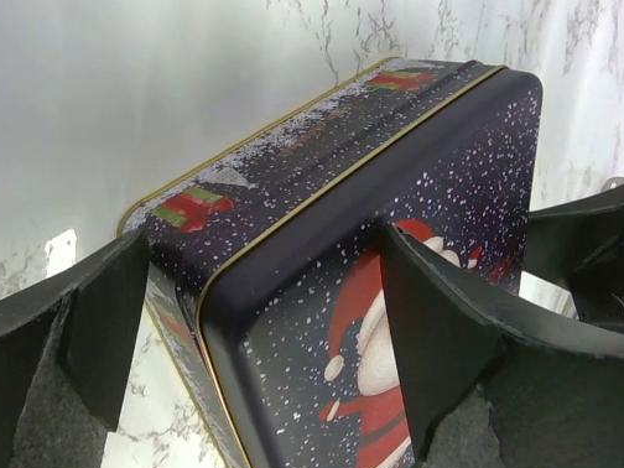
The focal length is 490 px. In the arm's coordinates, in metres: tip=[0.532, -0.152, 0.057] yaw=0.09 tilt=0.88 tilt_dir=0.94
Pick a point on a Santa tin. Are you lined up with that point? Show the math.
Santa tin: pixel (266, 301)
Spot straight below the gripper: (261, 240)
Gap right in the image ≈ -0.015 m
Gap up in the image ≈ -0.007 m
Image right, in the arm's axes = (cos(yaw), sin(yaw)) = (cos(0.09), sin(0.09)) = (0.996, 0.090)
Image up, in the arm's axes = (-sin(yaw), cos(yaw)) = (-0.090, 0.996)
Move = gap right · image right + gap up · image up = -0.015 · (0.996, 0.090) + (-0.007) · (-0.090, 0.996) = (-0.014, -0.008) m
New position = tip + move = (0.532, -0.152) + (-0.014, -0.008) = (0.518, -0.160) m
Distance to move = √((-0.014)² + (-0.008)²) = 0.016 m
Lined up (within 0.02 m)? 0.016 < 0.02, so yes
